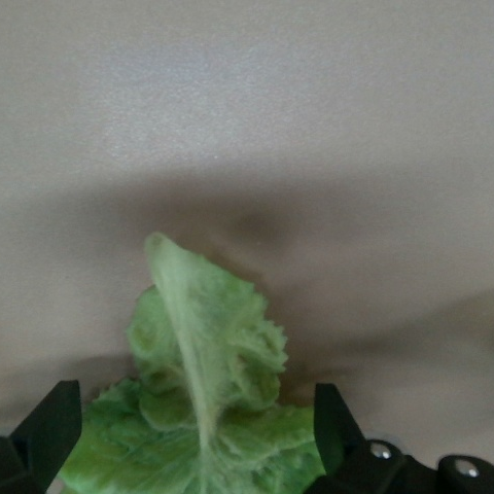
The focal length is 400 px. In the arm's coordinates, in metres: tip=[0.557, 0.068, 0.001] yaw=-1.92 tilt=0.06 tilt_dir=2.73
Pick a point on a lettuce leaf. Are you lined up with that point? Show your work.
Lettuce leaf: at (199, 426)
Spot straight below the gripper: (201, 393)
Offset right in the image ≈ 0.000 m
Offset up in the image ≈ -0.008 m
Image right, in the arm's axes = (cos(yaw), sin(yaw)) = (cos(-1.92), sin(-1.92)) = (-0.342, -0.940)
Image up, in the arm's axes = (-sin(yaw), cos(yaw)) = (0.940, -0.342)
Move = offset right * image right + offset up * image up = 0.000 * (-0.342, -0.940) + (-0.008) * (0.940, -0.342) = (-0.008, 0.003) m
Goal = tip + move = (0.557, 0.068) + (-0.008, 0.003) = (0.549, 0.071) m
Length of the move = sqrt((-0.008)^2 + 0.003^2) = 0.009 m
Lined up (within 0.02 m)? 0.009 < 0.02, so yes
